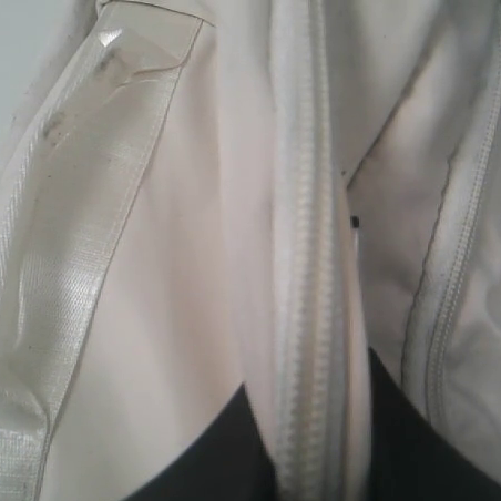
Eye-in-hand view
For the gripper to line up with the zipper at <313, 278>, what vertical move in the end effector's frame is needed in mm? Answer in a sentence.
In the wrist view, the vertical jog that puts the tool tip in line with the zipper at <313, 278> is 34 millimetres up.

How much more must the gripper move forward for its fingers to be level with the shiny strap at <55, 278> in mm? Answer in a sentence.
Along the tool axis, the shiny strap at <55, 278> sits beyond the tool tip by 72 millimetres.

How far left/right must the TCP travel to sit in line with the shiny strap at <55, 278> in mm? Answer in a sentence.
Measured left/right from the fingertips, the shiny strap at <55, 278> sits 89 millimetres to the left.

How far do I need to slide sideways to line up with the zipper at <313, 278> in mm? Answer in a sentence.
Laterally, the zipper at <313, 278> lies away from the gripper tips by 1 millimetre to the left.

